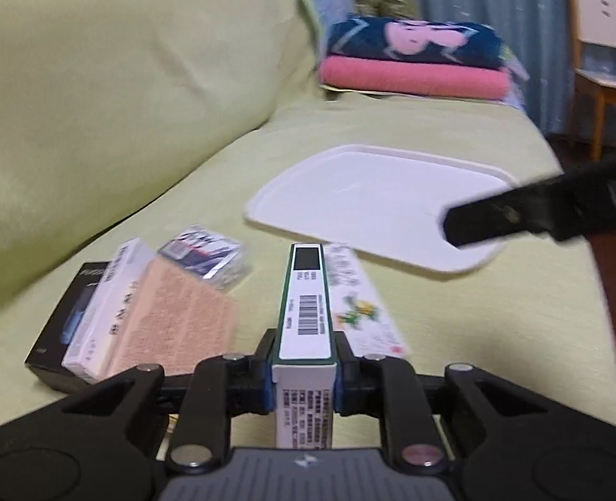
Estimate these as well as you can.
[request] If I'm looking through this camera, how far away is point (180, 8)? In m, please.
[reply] 0.546 meters
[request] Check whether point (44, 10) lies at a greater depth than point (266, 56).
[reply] no
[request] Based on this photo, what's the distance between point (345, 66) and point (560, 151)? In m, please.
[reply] 1.274 meters
